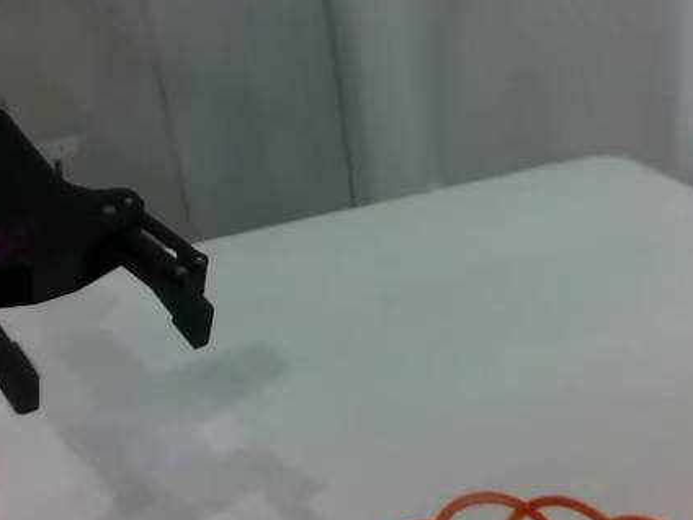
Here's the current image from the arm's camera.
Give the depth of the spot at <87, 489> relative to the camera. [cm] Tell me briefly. Seen from the camera, the spot at <87, 489> lies at a depth of 48.8 centimeters.
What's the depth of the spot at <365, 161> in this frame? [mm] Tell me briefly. The range from the camera to the spot at <365, 161> is 1775 millimeters.
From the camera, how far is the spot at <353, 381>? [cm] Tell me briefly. The camera is separated from the spot at <353, 381> by 55.5 centimeters.
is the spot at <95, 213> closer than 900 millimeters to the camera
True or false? True
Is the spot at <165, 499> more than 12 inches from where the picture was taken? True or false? True
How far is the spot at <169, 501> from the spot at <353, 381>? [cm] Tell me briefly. distance from the spot at <169, 501> to the spot at <353, 381> is roughly 12.9 centimeters
